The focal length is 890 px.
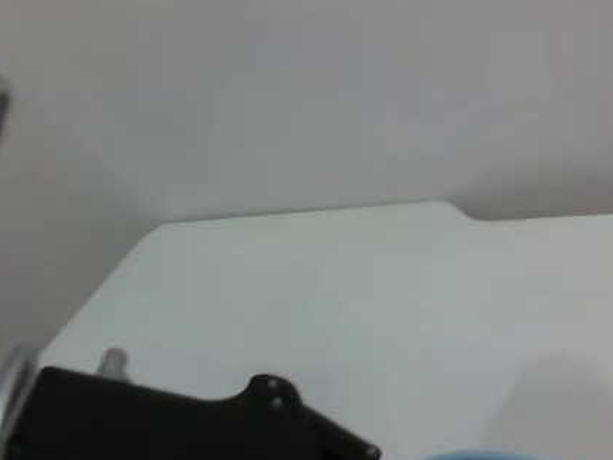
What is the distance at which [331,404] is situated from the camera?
0.513m

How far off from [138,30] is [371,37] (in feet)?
0.618

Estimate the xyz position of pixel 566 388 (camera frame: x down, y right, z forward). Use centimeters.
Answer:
(7.3, 11.9, 41.8)

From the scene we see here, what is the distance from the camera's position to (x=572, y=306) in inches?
18.05

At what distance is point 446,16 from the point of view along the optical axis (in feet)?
1.567

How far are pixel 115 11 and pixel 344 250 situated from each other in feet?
0.762

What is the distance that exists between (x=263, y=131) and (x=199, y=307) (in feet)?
0.515

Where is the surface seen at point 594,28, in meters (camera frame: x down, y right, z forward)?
(-0.095, 0.136, 0.437)

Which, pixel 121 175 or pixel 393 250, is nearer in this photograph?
pixel 393 250

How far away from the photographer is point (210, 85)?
0.636 m

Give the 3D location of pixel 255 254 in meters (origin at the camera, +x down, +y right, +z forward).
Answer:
(0.020, -0.042, 0.722)

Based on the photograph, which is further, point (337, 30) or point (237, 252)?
point (237, 252)

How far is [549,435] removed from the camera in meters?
0.403

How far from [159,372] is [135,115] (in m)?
0.211

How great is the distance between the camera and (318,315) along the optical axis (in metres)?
0.596

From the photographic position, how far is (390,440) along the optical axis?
1.511ft

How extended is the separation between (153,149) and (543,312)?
397mm

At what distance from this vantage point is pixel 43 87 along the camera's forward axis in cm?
75.6

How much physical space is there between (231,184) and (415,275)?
0.768 ft

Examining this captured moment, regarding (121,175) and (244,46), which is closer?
(244,46)

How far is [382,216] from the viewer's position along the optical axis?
641 mm
